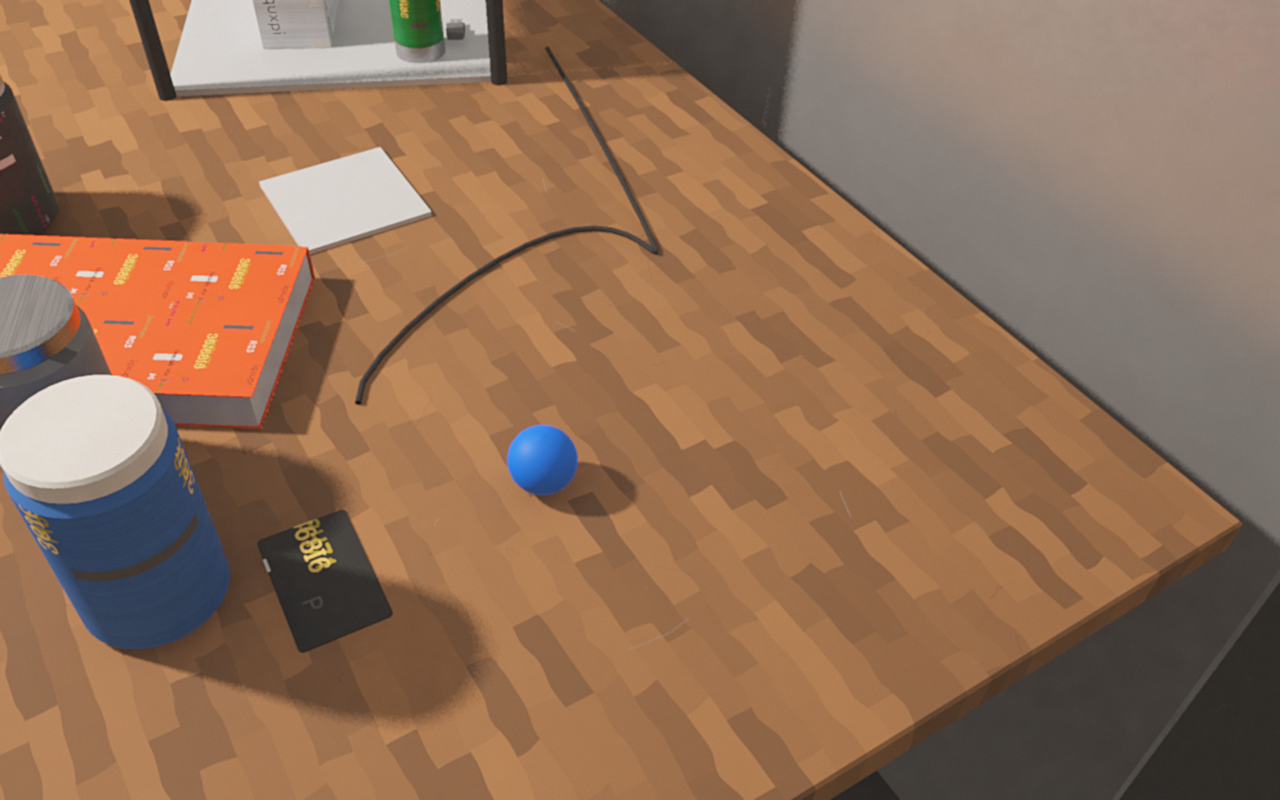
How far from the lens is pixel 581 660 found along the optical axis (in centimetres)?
61.6

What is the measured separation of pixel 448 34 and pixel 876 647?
72.8cm

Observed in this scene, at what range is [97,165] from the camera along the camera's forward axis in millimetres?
927

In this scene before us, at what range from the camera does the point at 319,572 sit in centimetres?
65.0

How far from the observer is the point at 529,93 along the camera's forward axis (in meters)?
1.026

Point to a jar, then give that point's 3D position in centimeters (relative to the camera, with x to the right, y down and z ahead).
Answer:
[115, 509], at (-24.7, 5.1, 53.1)

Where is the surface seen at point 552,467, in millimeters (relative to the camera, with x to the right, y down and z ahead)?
(-52, 40, 668)

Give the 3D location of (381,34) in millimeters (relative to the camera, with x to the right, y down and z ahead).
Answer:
(-247, -350, 1082)

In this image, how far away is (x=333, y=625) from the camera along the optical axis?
0.626 meters

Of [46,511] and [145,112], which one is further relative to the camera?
[145,112]

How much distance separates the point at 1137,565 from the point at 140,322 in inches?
25.61

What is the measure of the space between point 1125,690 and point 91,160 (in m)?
0.985

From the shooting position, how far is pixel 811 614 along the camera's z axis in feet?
2.103

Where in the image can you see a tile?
(344, 200)

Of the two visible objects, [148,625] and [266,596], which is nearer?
[148,625]

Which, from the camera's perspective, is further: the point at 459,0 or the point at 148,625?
the point at 459,0

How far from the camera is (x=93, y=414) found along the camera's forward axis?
1.788ft

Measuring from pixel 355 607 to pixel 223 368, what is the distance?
0.195 meters

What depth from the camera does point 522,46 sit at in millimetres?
1086
